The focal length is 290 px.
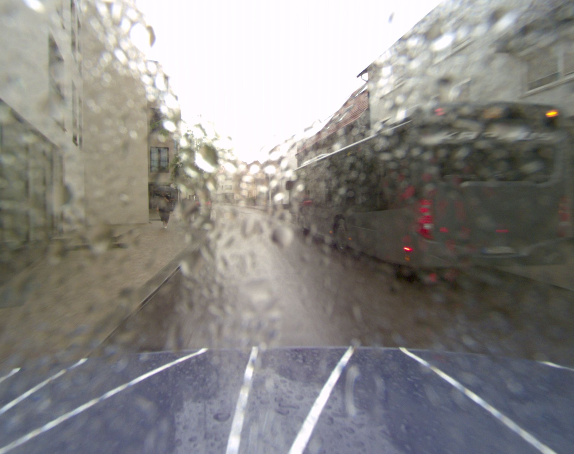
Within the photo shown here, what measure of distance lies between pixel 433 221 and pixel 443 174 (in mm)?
701

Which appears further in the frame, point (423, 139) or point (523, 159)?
point (523, 159)

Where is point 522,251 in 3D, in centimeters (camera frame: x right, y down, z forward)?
(358, 34, 493)

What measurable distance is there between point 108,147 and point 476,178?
1457 centimetres

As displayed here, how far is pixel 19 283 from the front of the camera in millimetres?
5195

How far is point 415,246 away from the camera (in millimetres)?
4731

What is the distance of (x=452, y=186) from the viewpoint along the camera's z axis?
4594 millimetres

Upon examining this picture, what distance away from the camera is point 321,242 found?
10.4 meters

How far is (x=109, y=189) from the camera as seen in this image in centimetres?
1305

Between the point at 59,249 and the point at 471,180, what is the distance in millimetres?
9657

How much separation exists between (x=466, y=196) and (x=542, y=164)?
4.88 ft

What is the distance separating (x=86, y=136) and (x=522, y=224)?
16.2 m

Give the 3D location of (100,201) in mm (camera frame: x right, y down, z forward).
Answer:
(-9122, -1210, 12919)

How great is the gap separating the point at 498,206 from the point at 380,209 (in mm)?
1975

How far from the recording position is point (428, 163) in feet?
14.8

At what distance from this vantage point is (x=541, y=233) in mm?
4950

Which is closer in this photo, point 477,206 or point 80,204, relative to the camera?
point 477,206

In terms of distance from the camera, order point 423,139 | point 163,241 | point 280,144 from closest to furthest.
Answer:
point 423,139, point 163,241, point 280,144

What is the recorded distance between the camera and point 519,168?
4785mm

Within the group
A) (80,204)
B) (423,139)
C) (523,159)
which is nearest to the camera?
(423,139)

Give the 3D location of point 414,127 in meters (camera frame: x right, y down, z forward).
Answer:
(1.94, -1.56, 4.59)

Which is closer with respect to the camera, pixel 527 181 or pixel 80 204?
pixel 527 181

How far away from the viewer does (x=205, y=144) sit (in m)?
16.1
